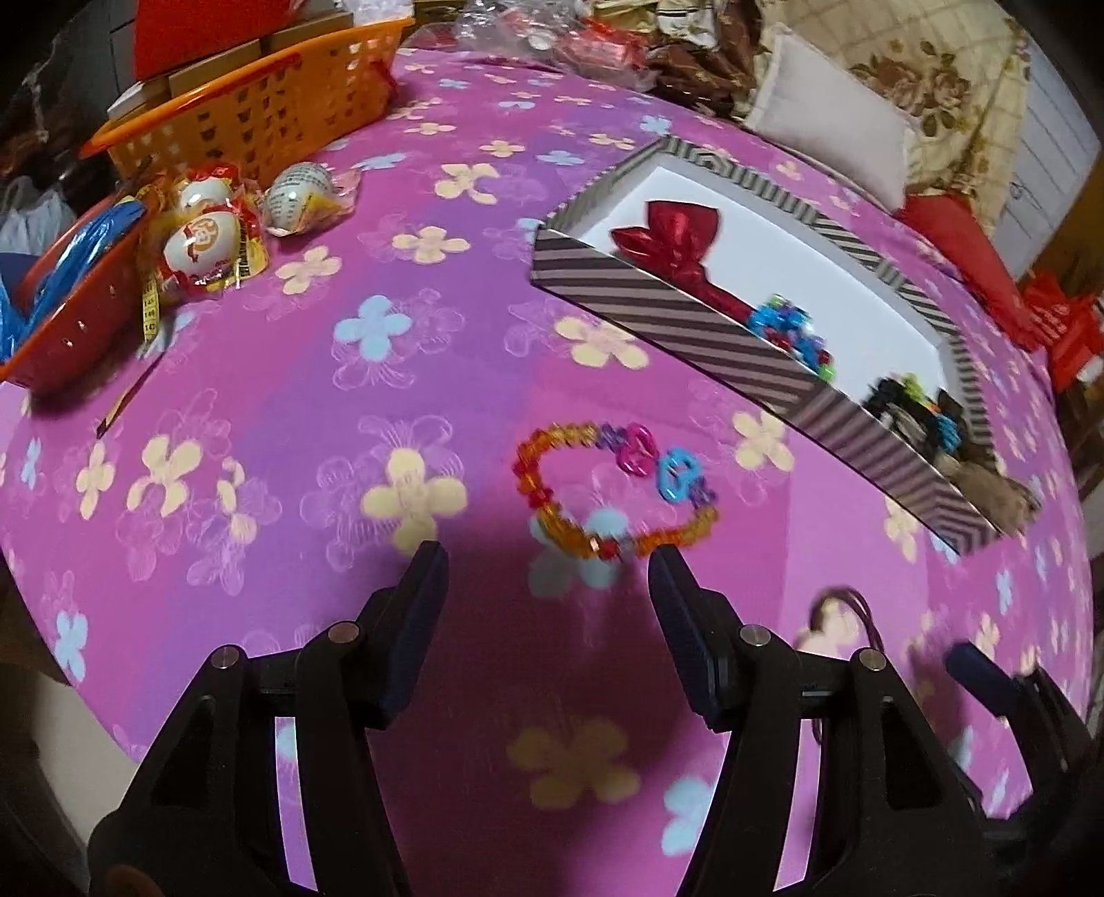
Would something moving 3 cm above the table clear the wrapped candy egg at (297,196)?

No

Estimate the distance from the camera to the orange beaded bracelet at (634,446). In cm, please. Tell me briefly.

That's 16.8 cm.

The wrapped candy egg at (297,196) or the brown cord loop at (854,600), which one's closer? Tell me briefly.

The nearer one is the brown cord loop.

